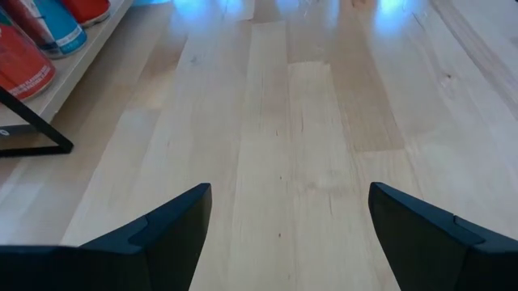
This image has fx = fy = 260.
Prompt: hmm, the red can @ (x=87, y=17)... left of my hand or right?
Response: Left.

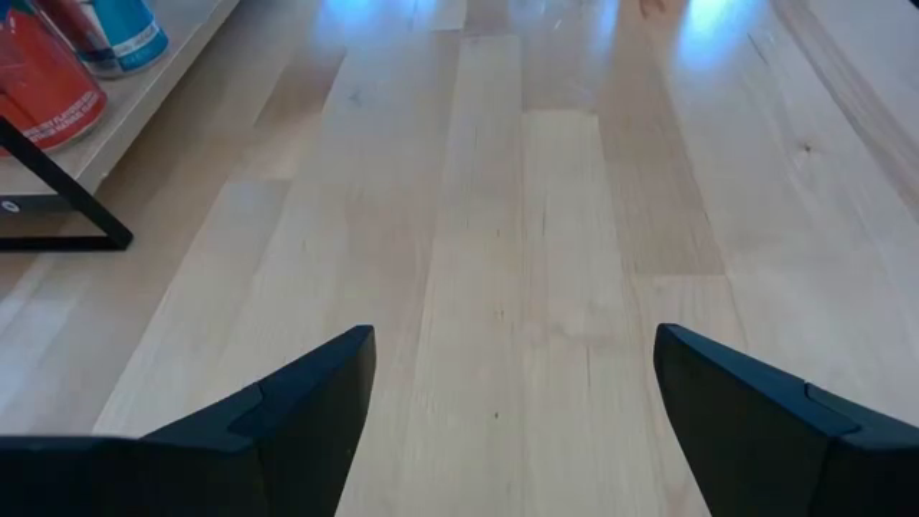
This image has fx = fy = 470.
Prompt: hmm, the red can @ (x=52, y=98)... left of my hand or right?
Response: Left.

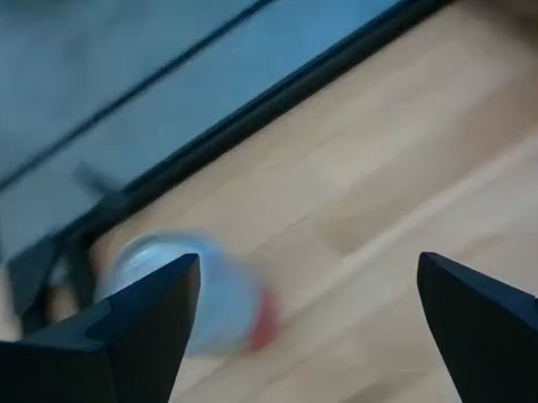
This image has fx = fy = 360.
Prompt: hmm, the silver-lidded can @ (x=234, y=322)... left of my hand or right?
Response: Left.

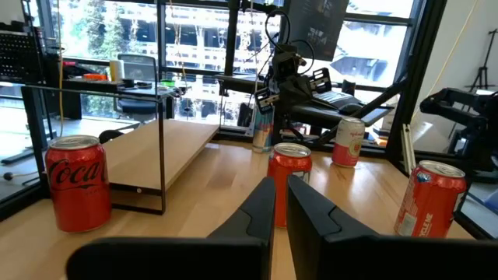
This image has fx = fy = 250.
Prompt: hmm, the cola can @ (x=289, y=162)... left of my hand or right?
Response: Right.

